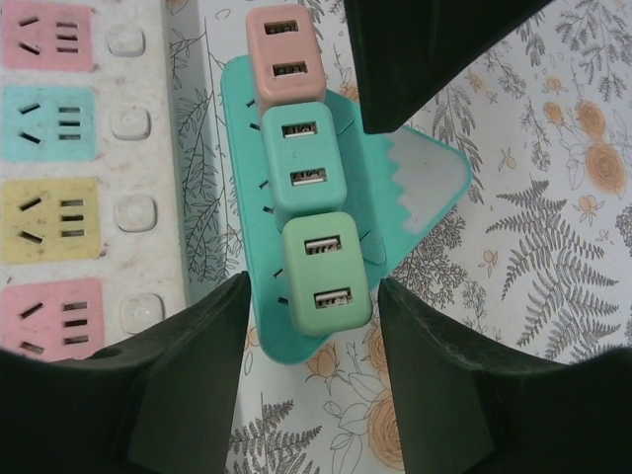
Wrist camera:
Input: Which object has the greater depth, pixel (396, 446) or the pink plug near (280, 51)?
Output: pixel (396, 446)
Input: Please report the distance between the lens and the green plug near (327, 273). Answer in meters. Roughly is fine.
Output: 0.13m
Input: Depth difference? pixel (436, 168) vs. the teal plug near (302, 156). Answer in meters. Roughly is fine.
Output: 0.06m
